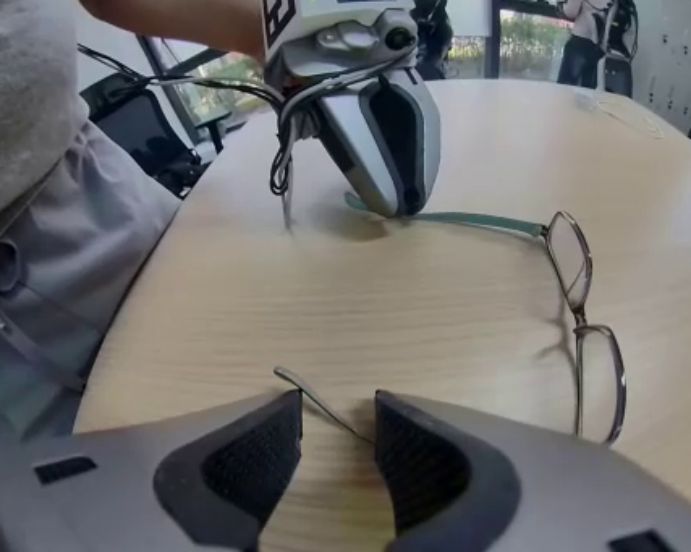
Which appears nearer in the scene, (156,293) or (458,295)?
(458,295)

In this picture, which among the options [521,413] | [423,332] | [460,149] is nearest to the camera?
[521,413]

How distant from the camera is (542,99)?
316 millimetres

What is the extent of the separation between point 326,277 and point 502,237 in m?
0.134

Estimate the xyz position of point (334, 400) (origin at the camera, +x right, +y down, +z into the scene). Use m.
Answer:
(-0.006, 0.069, 0.128)

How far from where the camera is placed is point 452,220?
18.1 cm

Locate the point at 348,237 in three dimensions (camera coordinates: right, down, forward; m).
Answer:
(0.003, -0.031, 0.193)

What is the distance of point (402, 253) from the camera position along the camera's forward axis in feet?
0.563

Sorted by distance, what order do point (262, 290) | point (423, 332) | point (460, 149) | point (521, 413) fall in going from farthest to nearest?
point (460, 149) → point (262, 290) → point (423, 332) → point (521, 413)

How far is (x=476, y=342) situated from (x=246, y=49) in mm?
278

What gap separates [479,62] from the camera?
4.728ft

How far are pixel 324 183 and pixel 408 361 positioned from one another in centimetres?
19.7

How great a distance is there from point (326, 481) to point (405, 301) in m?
0.106

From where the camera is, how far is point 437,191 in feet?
0.684

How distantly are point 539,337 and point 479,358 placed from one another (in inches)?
1.50

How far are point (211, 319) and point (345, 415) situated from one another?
0.123 m

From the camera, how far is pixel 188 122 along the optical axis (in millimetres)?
1933

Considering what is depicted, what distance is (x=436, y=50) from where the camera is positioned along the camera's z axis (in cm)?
110.1

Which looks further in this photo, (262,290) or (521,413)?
(262,290)

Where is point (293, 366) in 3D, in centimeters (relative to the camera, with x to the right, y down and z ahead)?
(-3.0, 5.3, 13.7)

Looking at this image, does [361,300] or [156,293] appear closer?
[361,300]

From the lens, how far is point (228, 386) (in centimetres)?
13.7

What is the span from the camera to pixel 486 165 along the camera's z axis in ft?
0.723
